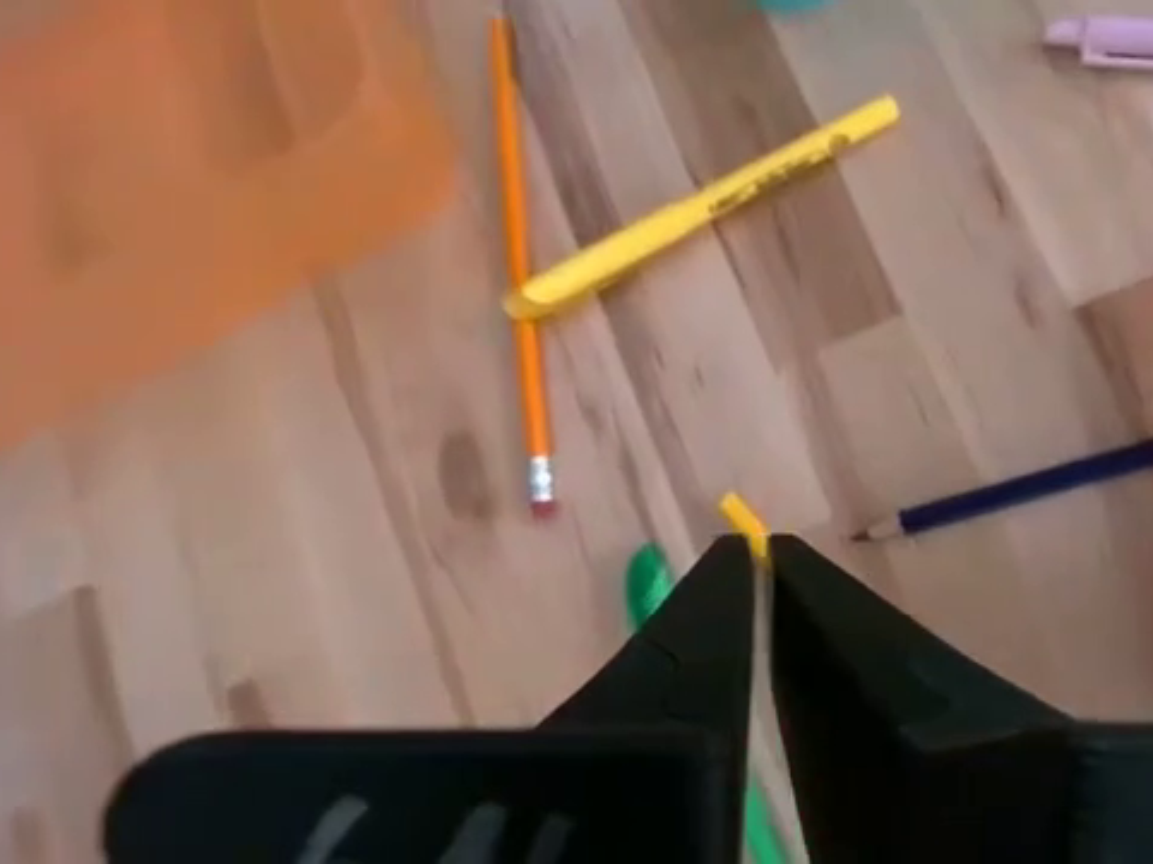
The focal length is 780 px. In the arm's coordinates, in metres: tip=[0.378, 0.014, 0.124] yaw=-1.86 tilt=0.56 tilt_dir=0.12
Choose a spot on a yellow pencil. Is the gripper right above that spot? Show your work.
Yellow pencil: pixel (560, 286)
Spot straight below the gripper: (830, 556)
Error right in the picture: about -0.083 m
Error up in the picture: about 0.085 m
Picture right, in the arm's axes = (cos(yaw), sin(yaw)) = (cos(-1.86), sin(-1.86)) = (-0.285, -0.958)
Picture up, in the arm's axes = (-sin(yaw), cos(yaw)) = (0.958, -0.285)
Move = error right * picture right + error up * picture up = -0.083 * (-0.285, -0.958) + 0.085 * (0.958, -0.285) = (0.105, 0.055) m
New position = tip + move = (0.378, 0.014) + (0.105, 0.055) = (0.483, 0.069) m
Distance to move = sqrt(0.105^2 + 0.055^2) = 0.119 m
Lined up (within 0.02 m)? 0.119 >= 0.02, so no
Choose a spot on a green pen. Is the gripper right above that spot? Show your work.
Green pen: pixel (652, 574)
Spot straight below the gripper: (830, 556)
Error right in the picture: about -0.054 m
Error up in the picture: about -0.006 m
Picture right, in the arm's axes = (cos(yaw), sin(yaw)) = (cos(-1.86), sin(-1.86)) = (-0.285, -0.958)
Picture up, in the arm's axes = (-sin(yaw), cos(yaw)) = (0.958, -0.285)
Move = error right * picture right + error up * picture up = -0.054 * (-0.285, -0.958) + (-0.006) * (0.958, -0.285) = (0.010, 0.053) m
New position = tip + move = (0.378, 0.014) + (0.010, 0.053) = (0.388, 0.067) m
Distance to move = sqrt(0.010^2 + 0.053^2) = 0.054 m
Lined up (within 0.02 m)? 0.054 >= 0.02, so no
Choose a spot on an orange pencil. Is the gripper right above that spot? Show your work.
Orange pencil: pixel (500, 39)
Spot straight below the gripper: (830, 556)
Error right in the picture: about -0.111 m
Error up in the picture: about 0.181 m
Picture right, in the arm's axes = (cos(yaw), sin(yaw)) = (cos(-1.86), sin(-1.86)) = (-0.285, -0.958)
Picture up, in the arm's axes = (-sin(yaw), cos(yaw)) = (0.958, -0.285)
Move = error right * picture right + error up * picture up = -0.111 * (-0.285, -0.958) + 0.181 * (0.958, -0.285) = (0.205, 0.055) m
New position = tip + move = (0.378, 0.014) + (0.205, 0.055) = (0.583, 0.069) m
Distance to move = sqrt(0.205^2 + 0.055^2) = 0.212 m
Lined up (within 0.02 m)? 0.212 >= 0.02, so no
